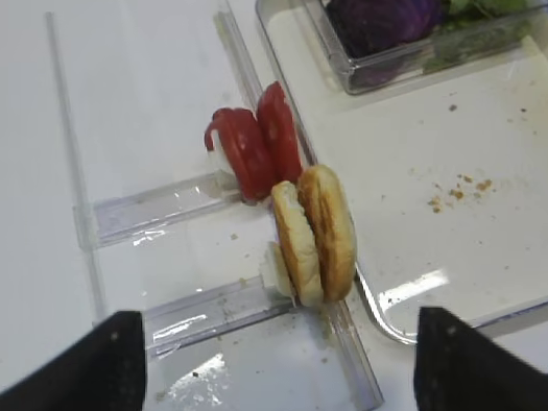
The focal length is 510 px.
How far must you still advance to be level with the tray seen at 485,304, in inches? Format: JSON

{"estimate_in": 9.0}

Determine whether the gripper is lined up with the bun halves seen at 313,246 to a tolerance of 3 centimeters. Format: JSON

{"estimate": false}

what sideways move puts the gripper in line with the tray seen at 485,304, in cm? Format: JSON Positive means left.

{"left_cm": -15.6}

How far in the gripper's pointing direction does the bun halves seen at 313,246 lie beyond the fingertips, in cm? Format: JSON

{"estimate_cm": 18.5}

